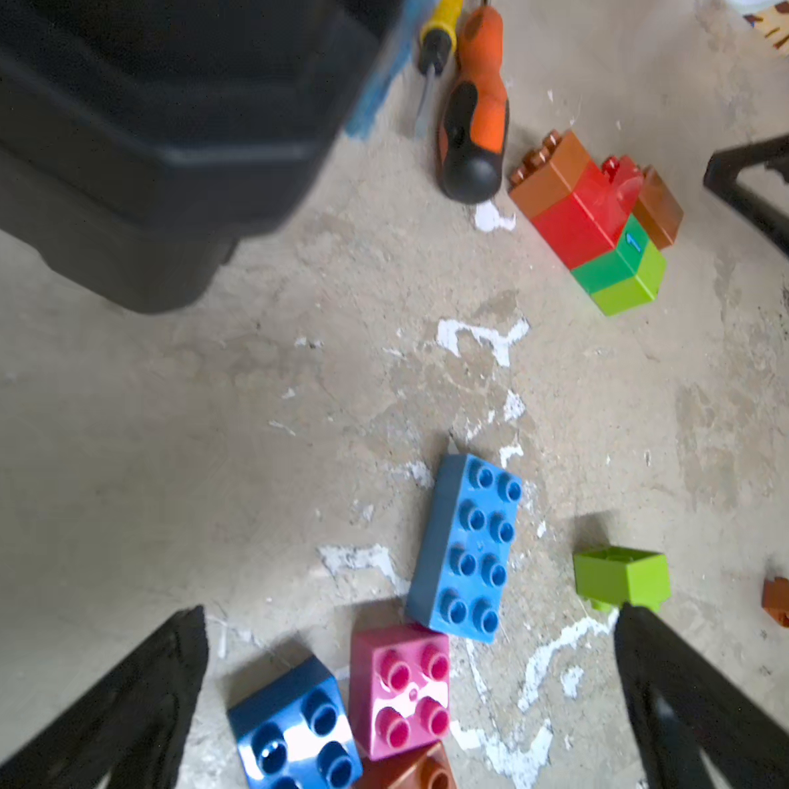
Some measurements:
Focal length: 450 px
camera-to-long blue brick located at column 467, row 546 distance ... 17.9 cm.
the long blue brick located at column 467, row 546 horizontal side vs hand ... Right.
